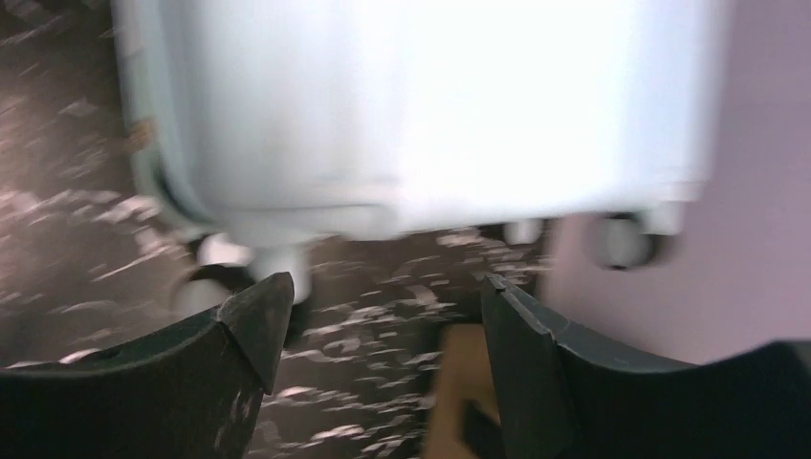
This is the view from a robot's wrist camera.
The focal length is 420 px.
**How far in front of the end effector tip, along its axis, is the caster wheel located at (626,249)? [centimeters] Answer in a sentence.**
Along the gripper's pointing direction, the caster wheel located at (626,249) lies ahead of the fingertips by 14.6 cm.

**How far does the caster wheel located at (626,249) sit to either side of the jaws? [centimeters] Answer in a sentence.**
In the left-right direction, the caster wheel located at (626,249) is displaced from the claw by 21.1 cm right.

